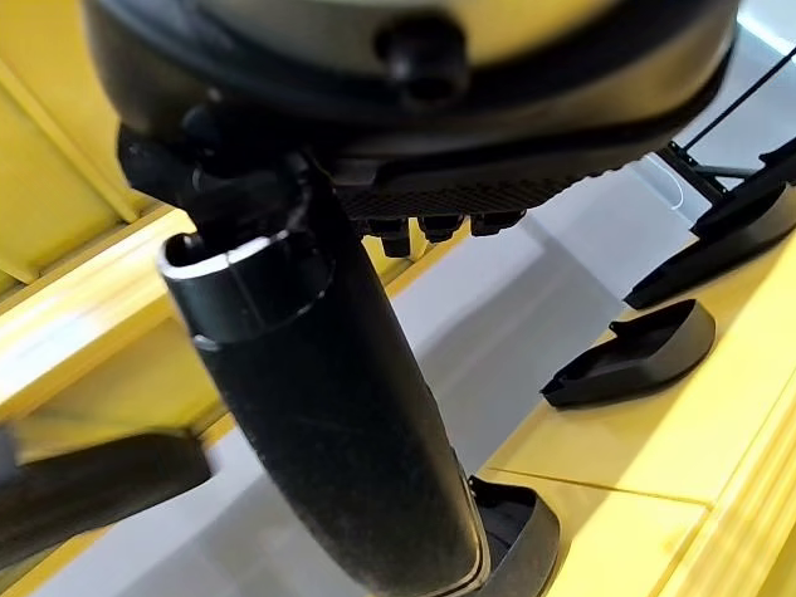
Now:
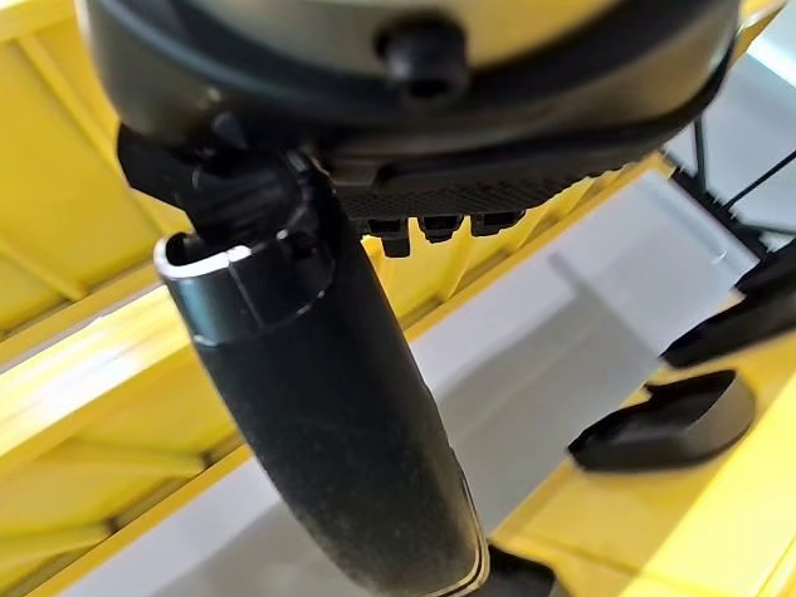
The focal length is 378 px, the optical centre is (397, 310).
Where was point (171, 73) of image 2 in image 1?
on the gripper
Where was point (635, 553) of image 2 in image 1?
[608, 472]
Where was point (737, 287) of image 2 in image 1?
[695, 228]
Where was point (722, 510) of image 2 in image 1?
[686, 425]
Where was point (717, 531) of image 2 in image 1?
[682, 443]
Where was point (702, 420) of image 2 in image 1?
[665, 347]
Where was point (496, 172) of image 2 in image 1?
on the gripper
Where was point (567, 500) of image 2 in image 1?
[544, 437]
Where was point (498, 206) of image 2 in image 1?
on the gripper
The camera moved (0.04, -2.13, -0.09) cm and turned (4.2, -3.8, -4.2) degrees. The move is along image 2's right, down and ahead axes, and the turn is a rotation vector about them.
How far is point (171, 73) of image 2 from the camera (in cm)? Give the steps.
Same point in image 1: it moves with the camera, so can't triangulate
Depth ≈ 4.7 cm
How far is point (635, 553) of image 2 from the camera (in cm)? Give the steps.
Same point in image 1: (608, 472)
Lens distortion: small
Corrected for the turn = (608, 472) rotated by (-4.2, 3.8, 4.2) degrees = (636, 531)
Disparity in y = 531 - 553 = -22 px
Pixels from centre = 531 - 310 = 221 px
Depth = (focal length · move down - pixels from centre · move ahead) / disparity = (378 · (-2.13) - 221 · (-0.09)) / (-22) = (-805.14 - (-19.89)) / (-22) = -785.25 / (-22) = 35.7 cm
